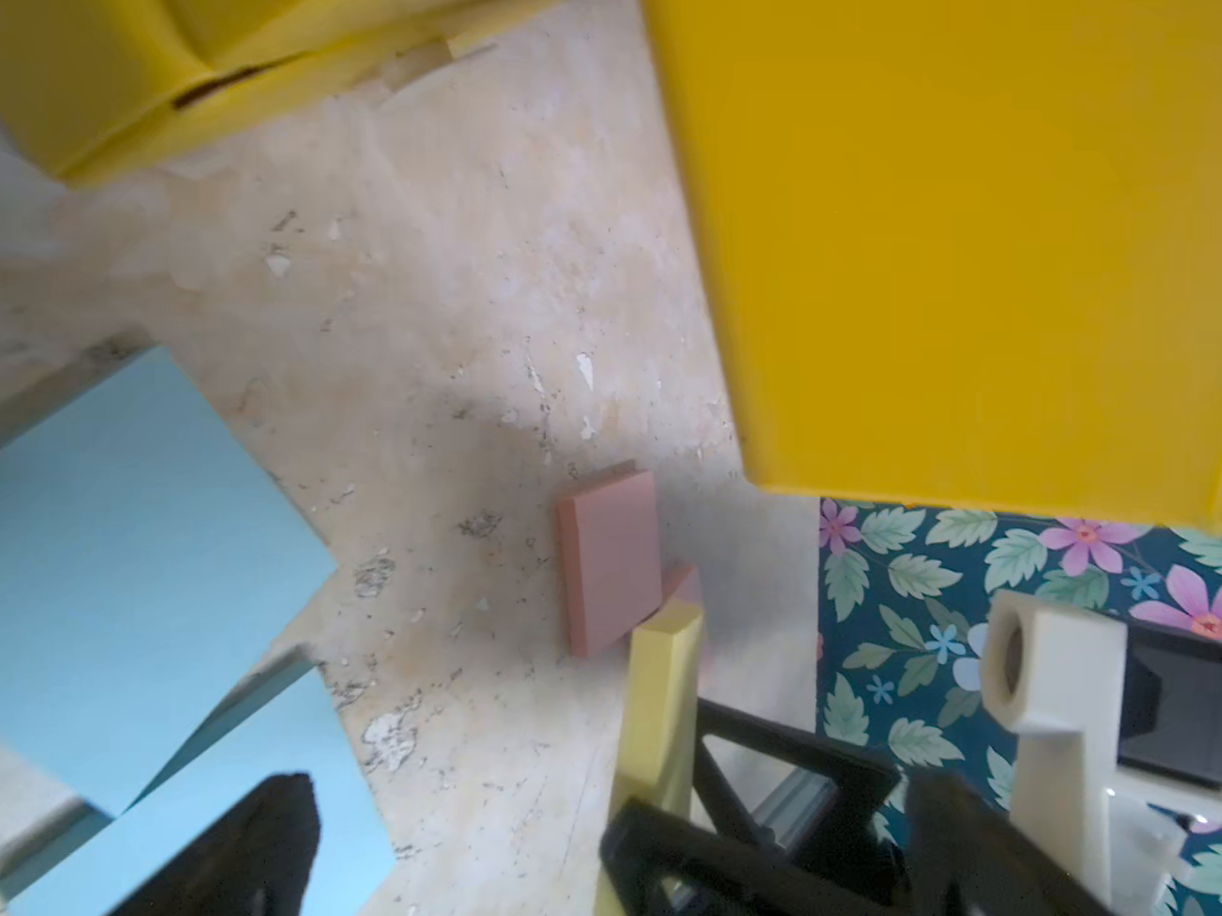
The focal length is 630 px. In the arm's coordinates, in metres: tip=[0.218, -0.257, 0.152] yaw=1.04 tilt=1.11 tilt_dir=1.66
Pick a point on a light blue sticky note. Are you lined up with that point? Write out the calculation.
Light blue sticky note: pixel (84, 587)
Going straight down, the gripper lands at: (196, 682)
Offset right in the picture: about -0.025 m
Offset up in the picture: about 0.025 m
Picture right, in the arm's axes = (cos(yaw), sin(yaw)) = (cos(1.04), sin(1.04)) = (0.506, 0.862)
Picture up, in the arm's axes = (-sin(yaw), cos(yaw)) = (-0.862, 0.506)
Move = offset right * picture right + offset up * picture up = -0.025 * (0.506, 0.862) + 0.025 * (-0.862, 0.506) = (-0.034, -0.009) m
New position = tip + move = (0.218, -0.257) + (-0.034, -0.009) = (0.184, -0.266) m
Distance to move = sqrt((-0.034)^2 + (-0.009)^2) = 0.035 m
Lined up (within 0.02 m)? 0.035 >= 0.02, so no
